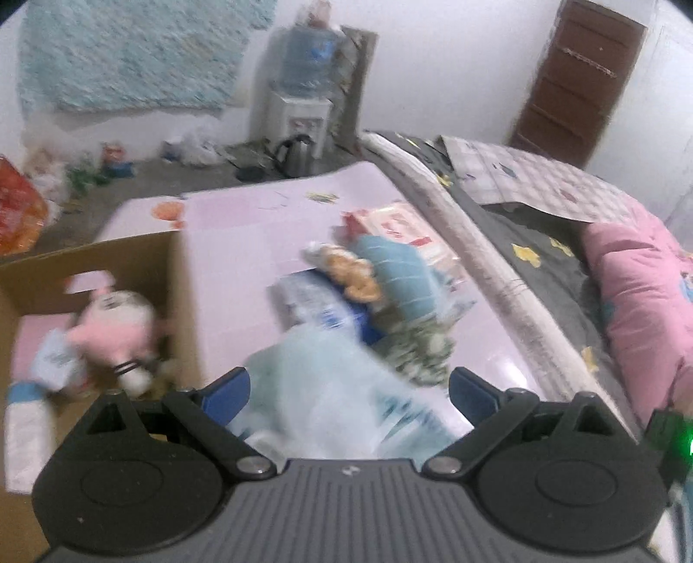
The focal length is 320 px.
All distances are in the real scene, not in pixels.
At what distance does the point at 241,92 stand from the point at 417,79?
110.7cm

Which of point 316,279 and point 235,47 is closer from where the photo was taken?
point 316,279

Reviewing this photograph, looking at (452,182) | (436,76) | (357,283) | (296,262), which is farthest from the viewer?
(436,76)

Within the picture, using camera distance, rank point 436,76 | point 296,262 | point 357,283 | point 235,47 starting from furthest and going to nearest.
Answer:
point 436,76 > point 235,47 > point 296,262 > point 357,283

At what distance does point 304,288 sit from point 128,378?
22.9 centimetres

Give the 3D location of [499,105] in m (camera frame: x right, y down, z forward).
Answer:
(1.249, -1.590, 2.166)

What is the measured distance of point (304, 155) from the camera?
1.440m

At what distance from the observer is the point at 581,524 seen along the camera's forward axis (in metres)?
0.035

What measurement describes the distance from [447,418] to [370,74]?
190.0 centimetres

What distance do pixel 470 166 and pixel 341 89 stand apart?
1183mm

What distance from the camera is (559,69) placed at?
5.861ft

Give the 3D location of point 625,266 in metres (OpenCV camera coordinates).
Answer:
(0.547, -0.056, 0.469)

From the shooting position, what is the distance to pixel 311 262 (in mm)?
397

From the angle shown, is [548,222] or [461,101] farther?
[461,101]

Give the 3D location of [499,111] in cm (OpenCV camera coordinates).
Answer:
(126.4, -156.5, 221.2)

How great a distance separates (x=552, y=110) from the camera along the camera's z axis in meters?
2.039

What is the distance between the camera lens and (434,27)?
144.3cm

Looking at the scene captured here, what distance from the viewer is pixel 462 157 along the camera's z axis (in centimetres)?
72.6

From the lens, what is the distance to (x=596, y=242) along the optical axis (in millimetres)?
590

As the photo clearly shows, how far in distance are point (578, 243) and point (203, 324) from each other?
2.753 ft

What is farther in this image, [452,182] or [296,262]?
[452,182]

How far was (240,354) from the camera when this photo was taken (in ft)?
1.174

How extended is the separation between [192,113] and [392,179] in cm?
136.5
